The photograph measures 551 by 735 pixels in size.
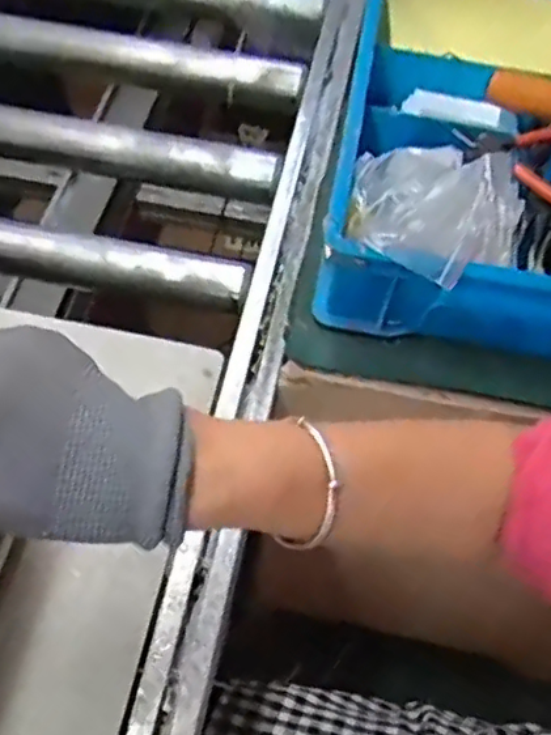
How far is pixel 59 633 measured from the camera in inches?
17.16

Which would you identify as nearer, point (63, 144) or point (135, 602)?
point (135, 602)

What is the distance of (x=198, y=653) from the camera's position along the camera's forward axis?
1.458 feet

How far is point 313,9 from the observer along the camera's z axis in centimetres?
91.3

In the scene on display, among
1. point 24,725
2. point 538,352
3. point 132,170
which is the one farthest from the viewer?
point 132,170

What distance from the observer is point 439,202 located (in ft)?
1.84

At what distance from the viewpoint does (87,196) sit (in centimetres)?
98.5

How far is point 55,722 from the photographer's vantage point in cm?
41.2

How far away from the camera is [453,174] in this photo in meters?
0.57

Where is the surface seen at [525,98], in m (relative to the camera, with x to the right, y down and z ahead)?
(0.205, -0.218, 0.657)

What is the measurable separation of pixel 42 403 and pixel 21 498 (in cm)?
3.8

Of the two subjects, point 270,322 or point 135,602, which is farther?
point 270,322

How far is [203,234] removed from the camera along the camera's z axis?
1118 mm

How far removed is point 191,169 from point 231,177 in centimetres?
4.0

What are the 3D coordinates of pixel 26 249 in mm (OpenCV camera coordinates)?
(-217, -100, 654)

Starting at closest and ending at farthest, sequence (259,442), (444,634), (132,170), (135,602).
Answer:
(259,442)
(135,602)
(132,170)
(444,634)

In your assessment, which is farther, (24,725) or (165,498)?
(24,725)

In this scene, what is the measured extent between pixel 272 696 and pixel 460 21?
2.133ft

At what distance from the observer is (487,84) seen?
67.6 centimetres

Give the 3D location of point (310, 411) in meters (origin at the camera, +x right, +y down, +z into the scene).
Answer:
(0.027, 0.036, 0.578)

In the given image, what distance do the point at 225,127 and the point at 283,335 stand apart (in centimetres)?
72.7

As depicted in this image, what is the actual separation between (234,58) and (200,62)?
4.4 centimetres

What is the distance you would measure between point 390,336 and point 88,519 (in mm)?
355
